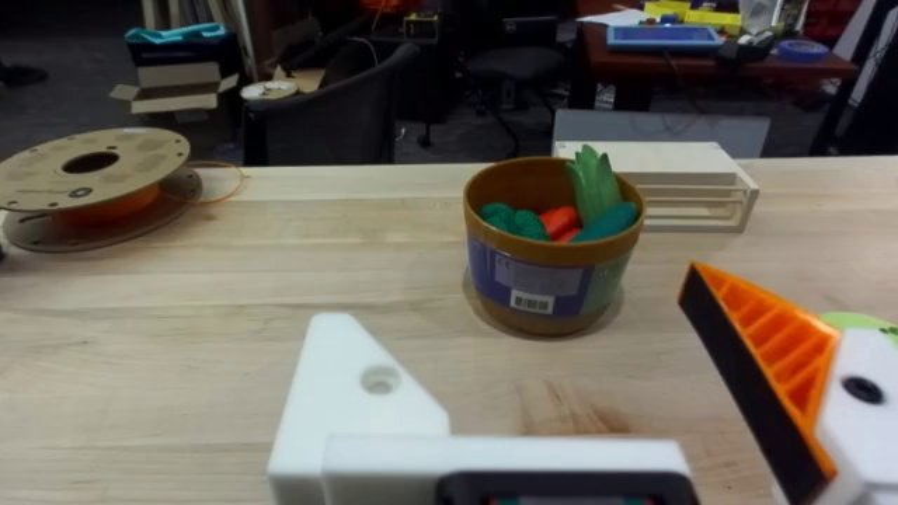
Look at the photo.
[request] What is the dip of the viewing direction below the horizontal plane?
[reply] about 36 deg
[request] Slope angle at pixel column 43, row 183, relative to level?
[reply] about 1 deg
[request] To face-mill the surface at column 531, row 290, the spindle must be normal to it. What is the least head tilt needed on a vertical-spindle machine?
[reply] about 86 deg
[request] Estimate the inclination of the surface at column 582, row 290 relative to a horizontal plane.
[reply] about 85 deg
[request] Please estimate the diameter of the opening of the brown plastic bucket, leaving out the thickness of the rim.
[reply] about 129 mm
